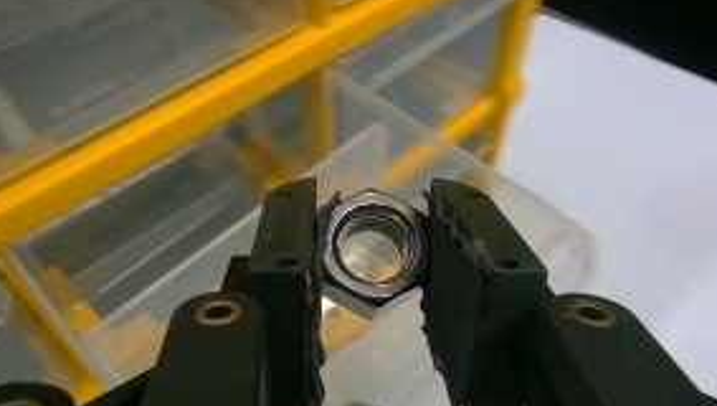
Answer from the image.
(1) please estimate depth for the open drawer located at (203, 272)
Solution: About 6 inches.
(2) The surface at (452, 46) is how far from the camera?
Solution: Around 10 inches.
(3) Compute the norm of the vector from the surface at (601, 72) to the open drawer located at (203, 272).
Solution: I'd say 19 inches.
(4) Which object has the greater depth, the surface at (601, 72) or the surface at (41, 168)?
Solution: The surface at (601, 72) is more distant.
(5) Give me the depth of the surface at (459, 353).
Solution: I'd say 3 inches.
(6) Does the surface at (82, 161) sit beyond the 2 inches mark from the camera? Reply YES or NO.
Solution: YES
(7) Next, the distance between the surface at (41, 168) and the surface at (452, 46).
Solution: Roughly 7 inches in a straight line.
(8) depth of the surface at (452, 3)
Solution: Roughly 9 inches from the viewpoint.
